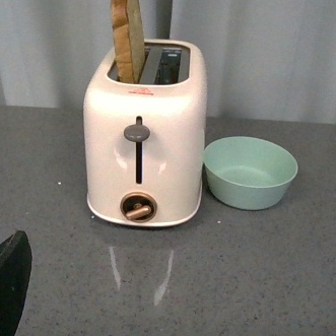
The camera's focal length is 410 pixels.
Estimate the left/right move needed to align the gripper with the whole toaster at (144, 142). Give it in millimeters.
The left/right displacement of the whole toaster at (144, 142) relative to the tool tip is 15 millimeters left.
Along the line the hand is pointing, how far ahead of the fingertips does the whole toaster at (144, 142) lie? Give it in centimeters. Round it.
Looking down the gripper's axis, the fingertips are behind the whole toaster at (144, 142) by 28 centimeters.
